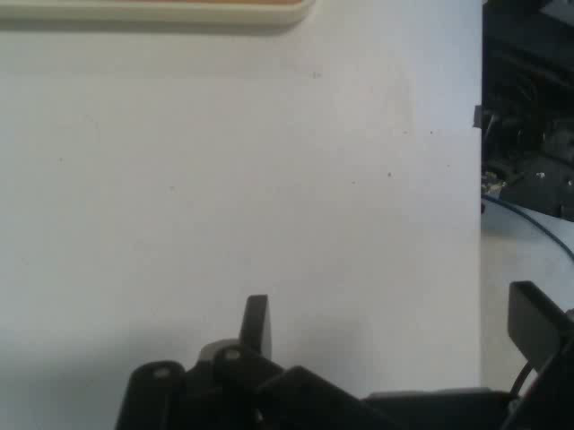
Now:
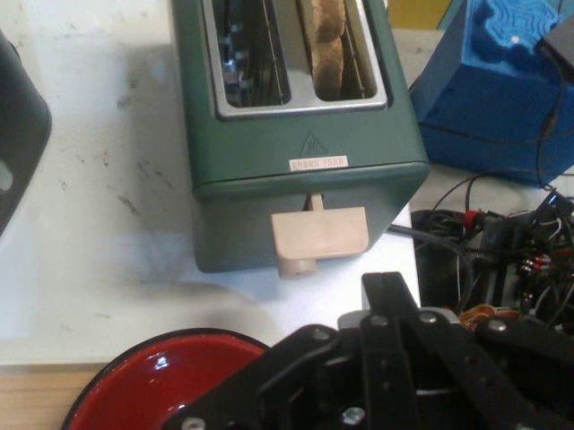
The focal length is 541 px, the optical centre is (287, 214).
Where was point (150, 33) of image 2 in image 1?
out of view
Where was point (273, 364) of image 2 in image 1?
moved
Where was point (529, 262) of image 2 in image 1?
out of view
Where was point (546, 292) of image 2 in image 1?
out of view
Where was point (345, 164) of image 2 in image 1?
out of view
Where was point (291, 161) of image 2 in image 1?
out of view
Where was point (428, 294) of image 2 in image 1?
out of view
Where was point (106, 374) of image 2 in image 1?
out of view
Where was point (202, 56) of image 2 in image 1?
out of view
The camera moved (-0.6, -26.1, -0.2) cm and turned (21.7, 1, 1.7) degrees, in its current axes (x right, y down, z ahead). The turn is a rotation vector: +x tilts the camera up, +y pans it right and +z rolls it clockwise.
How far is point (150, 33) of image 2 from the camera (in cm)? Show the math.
Match in image 1: out of view, so can't triangulate
Depth ≈ 48.6 cm
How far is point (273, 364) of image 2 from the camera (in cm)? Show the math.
Match in image 1: it moved, so can't triangulate
Depth ≈ 12.4 cm
